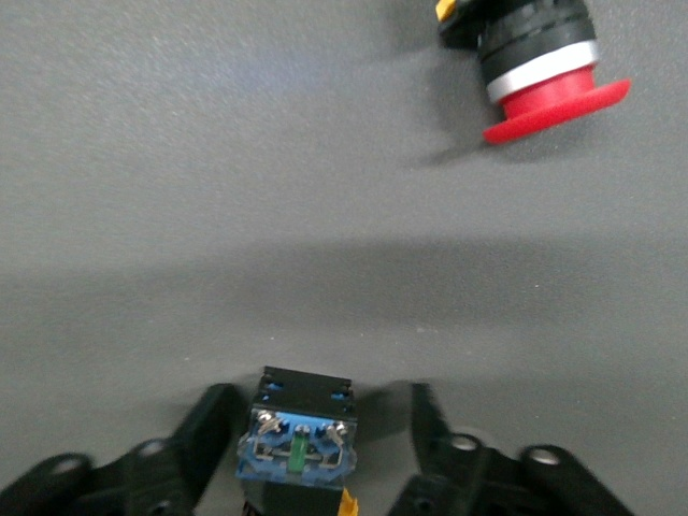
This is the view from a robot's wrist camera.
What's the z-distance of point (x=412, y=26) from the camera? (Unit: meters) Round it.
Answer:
About 0.13 meters.
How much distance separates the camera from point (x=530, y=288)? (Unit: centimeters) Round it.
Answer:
About 15 centimeters.
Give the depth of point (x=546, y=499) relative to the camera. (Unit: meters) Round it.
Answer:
About 0.09 meters.
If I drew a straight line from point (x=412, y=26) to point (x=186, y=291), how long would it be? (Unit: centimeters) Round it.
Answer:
About 11 centimeters.
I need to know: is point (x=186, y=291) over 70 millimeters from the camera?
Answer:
Yes.
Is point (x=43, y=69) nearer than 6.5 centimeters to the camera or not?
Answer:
No.
